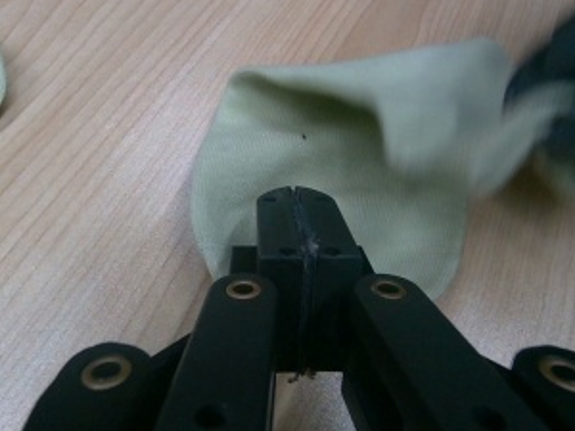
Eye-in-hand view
From the camera, how far is the spot at x=288, y=403 (millimetres)? Digits only. 97
Depth comparison between the spot at x=434, y=16 and the spot at x=171, y=244: which is farther? spot at x=434, y=16
What's the z-distance of the spot at x=303, y=359 from the camera (millimetres)? Digits only. 79
What's the straight distance from the spot at x=56, y=50 over to the spot at x=428, y=4 (millimetres)? Digits only. 144
How much distance separates the camera from the spot at x=428, y=4 (millimetres)? Digits only. 170
What's the range from the camera to the spot at x=85, y=29 (millimetres)? Digits only. 149
distance from camera to the spot at x=56, y=50 (millimetres)? Digits only. 142
